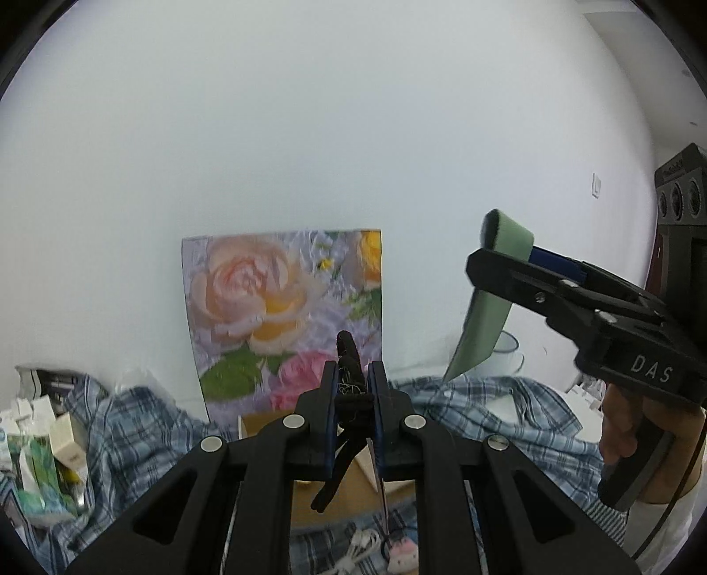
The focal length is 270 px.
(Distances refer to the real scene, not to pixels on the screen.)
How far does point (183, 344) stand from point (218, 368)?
0.276 ft

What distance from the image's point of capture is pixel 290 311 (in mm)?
377

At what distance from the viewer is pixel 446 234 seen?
482mm

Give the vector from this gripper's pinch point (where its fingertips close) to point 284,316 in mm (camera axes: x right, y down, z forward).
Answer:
(-97, -9, 246)

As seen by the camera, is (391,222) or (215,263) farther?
(391,222)

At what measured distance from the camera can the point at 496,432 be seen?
355 millimetres

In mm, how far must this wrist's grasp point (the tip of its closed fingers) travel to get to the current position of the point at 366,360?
303

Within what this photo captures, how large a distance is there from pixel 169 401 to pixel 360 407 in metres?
0.450

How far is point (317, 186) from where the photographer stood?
0.370 m

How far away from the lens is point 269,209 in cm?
35.7

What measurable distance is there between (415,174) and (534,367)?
85.3 centimetres

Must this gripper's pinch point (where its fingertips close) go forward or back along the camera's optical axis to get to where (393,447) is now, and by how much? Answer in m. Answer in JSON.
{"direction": "back", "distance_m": 0.056}

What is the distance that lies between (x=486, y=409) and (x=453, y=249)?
1.001ft

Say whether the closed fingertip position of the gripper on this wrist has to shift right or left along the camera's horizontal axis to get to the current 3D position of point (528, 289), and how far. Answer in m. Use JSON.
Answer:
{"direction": "right", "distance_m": 0.071}

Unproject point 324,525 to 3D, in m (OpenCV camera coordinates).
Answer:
(-0.031, 0.248, 0.219)

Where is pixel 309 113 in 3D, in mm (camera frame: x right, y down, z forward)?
(-63, -266, 323)

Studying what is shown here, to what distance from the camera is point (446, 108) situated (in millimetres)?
388

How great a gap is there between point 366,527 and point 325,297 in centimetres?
31.8

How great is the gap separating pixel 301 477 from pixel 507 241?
13.3cm

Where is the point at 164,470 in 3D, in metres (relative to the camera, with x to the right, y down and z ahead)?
(-0.258, 0.234, 0.246)

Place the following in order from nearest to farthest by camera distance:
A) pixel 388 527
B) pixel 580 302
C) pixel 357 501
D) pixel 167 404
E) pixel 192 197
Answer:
pixel 580 302 → pixel 388 527 → pixel 357 501 → pixel 192 197 → pixel 167 404

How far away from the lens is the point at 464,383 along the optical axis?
0.464 meters

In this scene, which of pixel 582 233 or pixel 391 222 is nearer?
pixel 391 222

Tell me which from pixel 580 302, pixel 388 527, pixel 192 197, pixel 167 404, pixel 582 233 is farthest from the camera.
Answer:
pixel 582 233

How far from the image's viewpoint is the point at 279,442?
7.1 centimetres

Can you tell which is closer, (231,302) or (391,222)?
(231,302)

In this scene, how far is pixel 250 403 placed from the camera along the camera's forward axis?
37.7 cm
